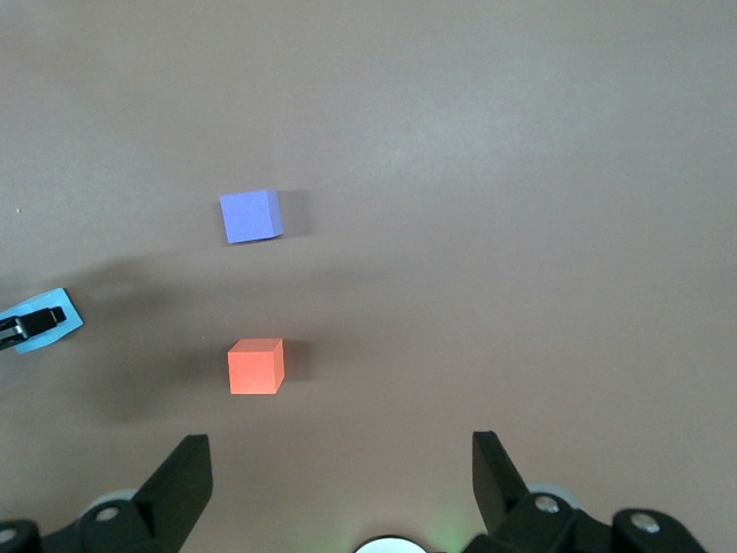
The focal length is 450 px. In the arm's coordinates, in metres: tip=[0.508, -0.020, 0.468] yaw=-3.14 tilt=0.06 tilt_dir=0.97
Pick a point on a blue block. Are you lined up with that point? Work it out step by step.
Blue block: pixel (251, 216)
Spot straight below the gripper: (372, 264)
Error right in the image ≈ -0.152 m
Error up in the image ≈ 0.070 m
Image right, in the arm's axes = (cos(yaw), sin(yaw)) = (cos(-3.14), sin(-3.14)) = (-1.000, -0.002)
Image up, in the arm's axes = (-sin(yaw), cos(yaw)) = (0.002, -1.000)
Move = error right × image right + error up × image up = -0.152 × (-1.000, -0.002) + 0.070 × (0.002, -1.000) = (0.152, -0.070) m
Target = tip + move = (0.508, -0.020) + (0.152, -0.070) = (0.660, -0.090) m
Length of the move = √(0.152² + (-0.070)²) = 0.167 m
Lined up (within 0.02 m)? 0.167 ≥ 0.02, so no
